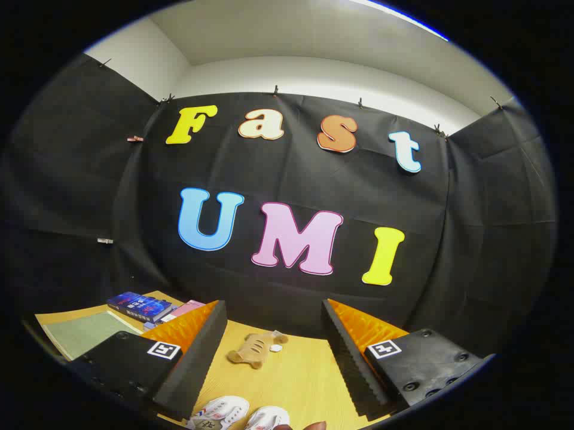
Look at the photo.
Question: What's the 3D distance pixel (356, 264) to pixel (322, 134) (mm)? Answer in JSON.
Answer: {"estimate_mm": 703}

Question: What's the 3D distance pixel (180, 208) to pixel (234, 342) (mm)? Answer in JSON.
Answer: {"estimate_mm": 730}

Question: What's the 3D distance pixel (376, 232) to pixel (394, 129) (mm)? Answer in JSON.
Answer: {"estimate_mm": 659}

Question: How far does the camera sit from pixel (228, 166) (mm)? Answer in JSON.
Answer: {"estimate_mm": 869}

